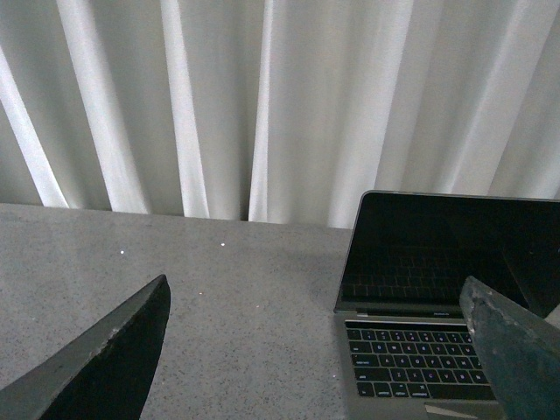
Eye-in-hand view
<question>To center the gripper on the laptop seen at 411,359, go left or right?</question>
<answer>right</answer>
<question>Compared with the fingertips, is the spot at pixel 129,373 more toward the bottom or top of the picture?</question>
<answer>bottom</answer>
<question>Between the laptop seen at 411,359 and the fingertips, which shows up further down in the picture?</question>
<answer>the laptop seen at 411,359</answer>
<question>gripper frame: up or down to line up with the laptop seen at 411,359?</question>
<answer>down</answer>
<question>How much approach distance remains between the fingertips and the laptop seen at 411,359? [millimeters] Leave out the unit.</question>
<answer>202</answer>
